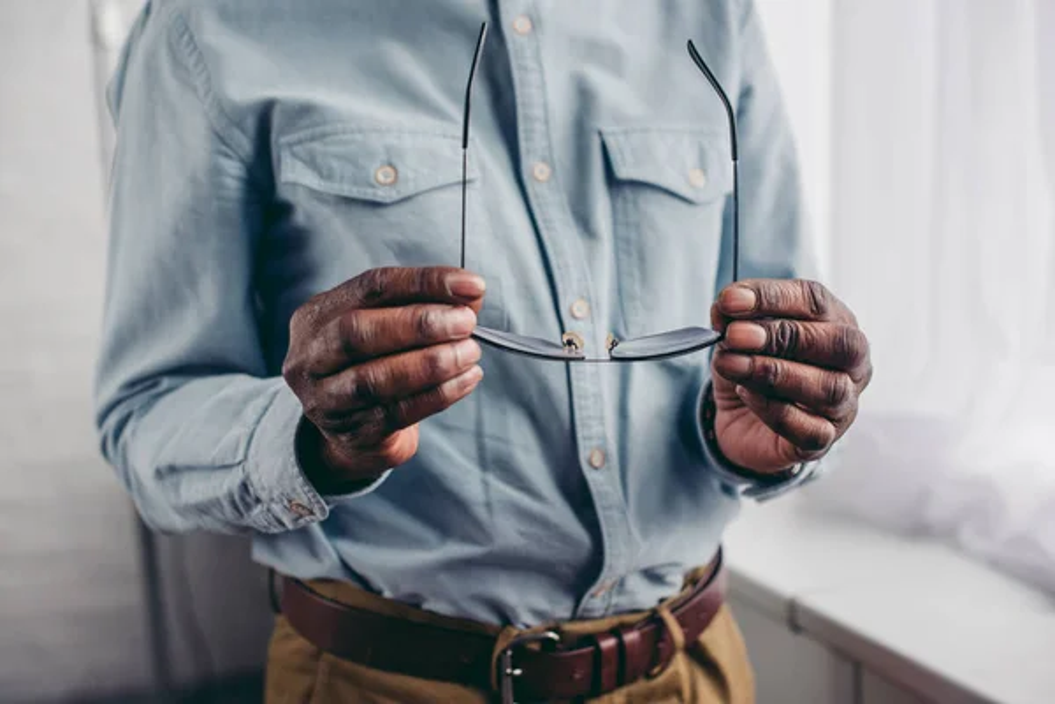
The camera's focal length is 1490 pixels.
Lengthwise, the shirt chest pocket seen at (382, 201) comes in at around 14.9 centimetres.
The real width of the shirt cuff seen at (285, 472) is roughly 7.8 centimetres.
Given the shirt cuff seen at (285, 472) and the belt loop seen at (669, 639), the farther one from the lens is the belt loop.
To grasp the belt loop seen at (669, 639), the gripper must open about 1.4 centimetres.
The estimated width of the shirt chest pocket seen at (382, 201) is 10.2 centimetres.
